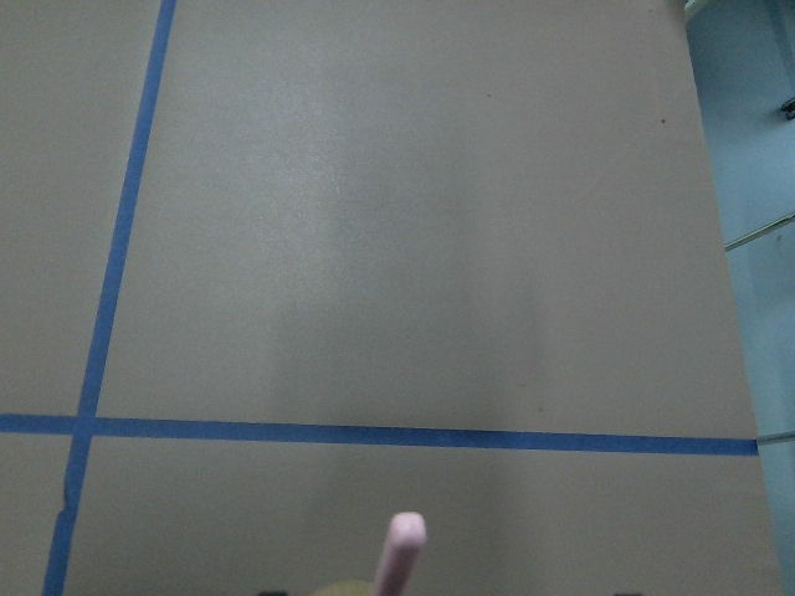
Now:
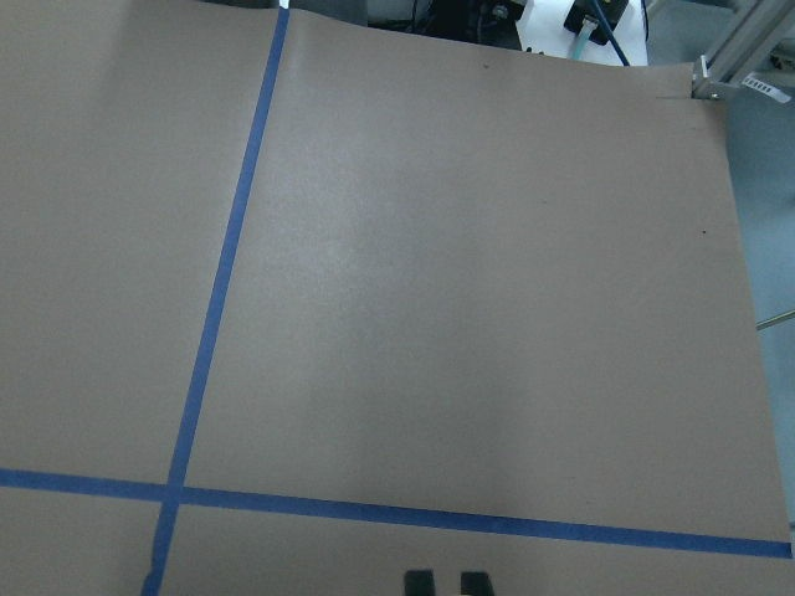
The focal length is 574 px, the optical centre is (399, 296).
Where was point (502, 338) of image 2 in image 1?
[445, 243]
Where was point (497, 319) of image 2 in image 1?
[440, 223]
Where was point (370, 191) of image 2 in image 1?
[295, 91]
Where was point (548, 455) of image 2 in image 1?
[498, 362]
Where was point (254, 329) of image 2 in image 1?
[168, 246]
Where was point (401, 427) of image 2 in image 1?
[337, 342]
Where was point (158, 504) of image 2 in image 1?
[67, 437]
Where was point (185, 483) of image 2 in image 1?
[97, 414]
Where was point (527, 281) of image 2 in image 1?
[472, 181]
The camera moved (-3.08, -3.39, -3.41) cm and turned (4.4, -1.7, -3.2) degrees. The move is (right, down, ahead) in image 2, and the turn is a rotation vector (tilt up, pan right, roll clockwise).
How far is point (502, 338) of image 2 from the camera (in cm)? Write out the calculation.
Same point in image 1: (445, 243)
Lens distortion: small
Corrected for the turn = (445, 243) rotated by (-4.4, 1.7, 3.2) degrees = (464, 290)
Disparity in y = 290 - 338 = -48 px
Pixels from centre = 290 - 296 = -6 px
Depth = (focal length × move down - pixels from centre × move ahead) / disparity = (574 × (-3.39) - (-6) × (-3.41)) / (-48) = (-1945.86 - 20.46) / (-48) = -1966.32 / (-48) = 41.0 cm
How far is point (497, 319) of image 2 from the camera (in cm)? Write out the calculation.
Same point in image 1: (440, 223)
Lens distortion: small
Corrected for the turn = (440, 223) rotated by (-4.4, 1.7, 3.2) degrees = (460, 270)
Disparity in y = 270 - 319 = -49 px
Pixels from centre = 270 - 296 = -26 px
Depth = (focal length × move down - pixels from centre × move ahead) / disparity = (574 × (-3.39) - (-26) × (-3.41)) / (-49) = (-1945.86 - 88.66) / (-49) = -2034.52 / (-49) = 41.5 cm
